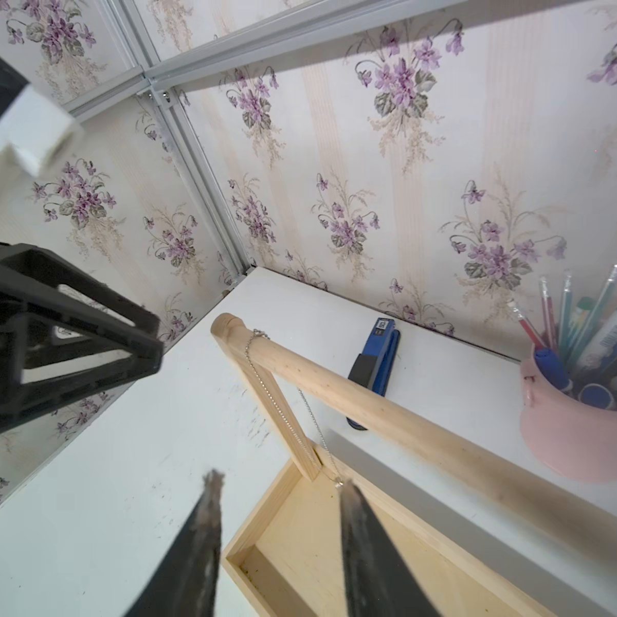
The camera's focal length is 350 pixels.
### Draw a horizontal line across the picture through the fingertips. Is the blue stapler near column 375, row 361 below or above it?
Above

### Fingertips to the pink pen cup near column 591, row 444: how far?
0.337 meters

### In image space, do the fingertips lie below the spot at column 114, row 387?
Yes

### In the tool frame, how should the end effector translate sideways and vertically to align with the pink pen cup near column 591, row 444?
0.266 meters to the right / 0.140 meters down

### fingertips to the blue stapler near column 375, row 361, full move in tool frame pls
0.126 meters to the right / 0.167 meters down / 0.304 meters forward

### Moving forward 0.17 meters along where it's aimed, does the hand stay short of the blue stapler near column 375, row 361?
Yes

